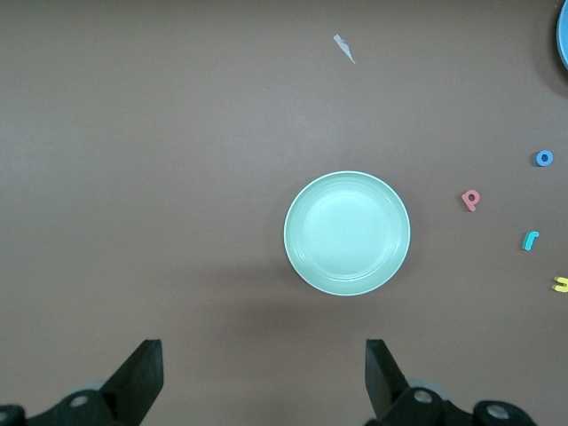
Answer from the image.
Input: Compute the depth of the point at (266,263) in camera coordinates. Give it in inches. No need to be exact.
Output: Depth: 23 in.
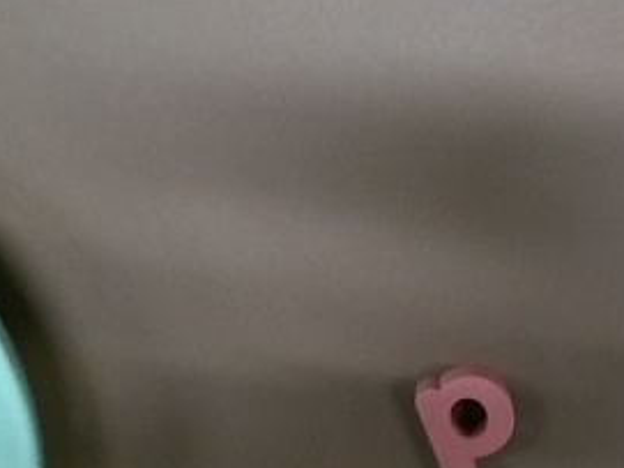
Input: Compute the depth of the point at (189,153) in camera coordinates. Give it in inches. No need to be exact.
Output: Depth: 10 in.
